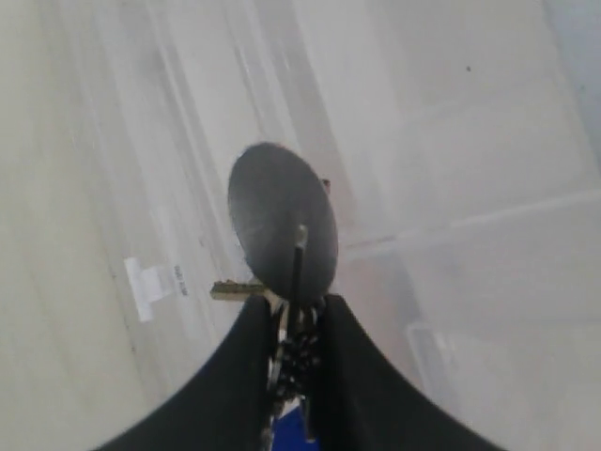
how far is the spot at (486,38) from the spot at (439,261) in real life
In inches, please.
They're about 5 inches apart.
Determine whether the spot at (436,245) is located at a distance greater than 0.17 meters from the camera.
Yep
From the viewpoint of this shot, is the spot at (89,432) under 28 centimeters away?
Yep
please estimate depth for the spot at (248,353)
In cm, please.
Estimated at 9 centimeters.
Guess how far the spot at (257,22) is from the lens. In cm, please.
Estimated at 31 centimeters.
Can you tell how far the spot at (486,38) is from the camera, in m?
0.24 meters from the camera.
